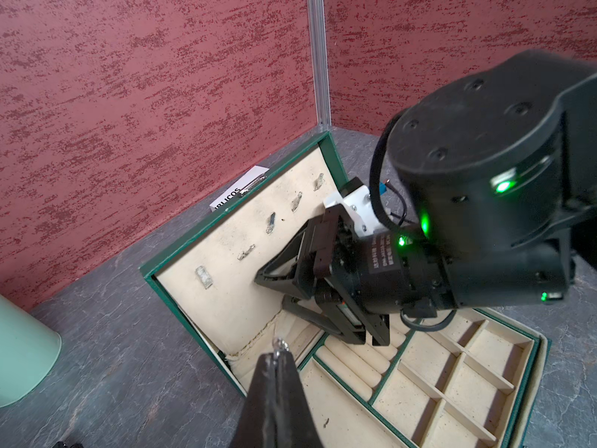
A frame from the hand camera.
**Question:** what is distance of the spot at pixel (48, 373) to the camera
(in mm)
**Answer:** 346 mm.

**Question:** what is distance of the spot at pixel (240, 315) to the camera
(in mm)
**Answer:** 248 mm.

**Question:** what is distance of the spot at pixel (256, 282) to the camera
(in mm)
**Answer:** 247 mm.

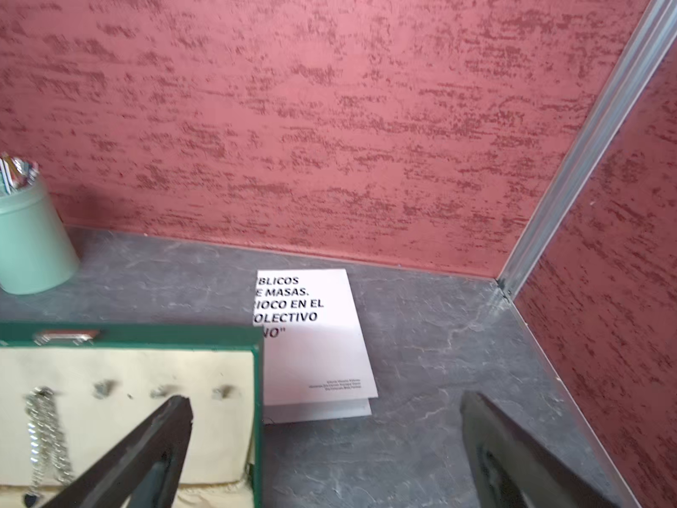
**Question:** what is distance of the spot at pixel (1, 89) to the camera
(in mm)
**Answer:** 455 mm.

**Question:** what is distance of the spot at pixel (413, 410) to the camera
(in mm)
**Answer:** 386 mm.

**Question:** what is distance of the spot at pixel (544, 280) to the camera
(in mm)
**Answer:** 579 mm.

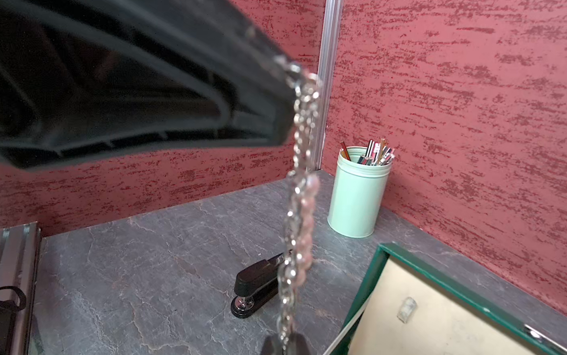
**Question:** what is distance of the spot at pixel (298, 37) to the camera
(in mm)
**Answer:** 737 mm.

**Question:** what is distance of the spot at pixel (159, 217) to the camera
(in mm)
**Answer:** 584 mm.

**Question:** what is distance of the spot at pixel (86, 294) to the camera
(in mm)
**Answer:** 400 mm.

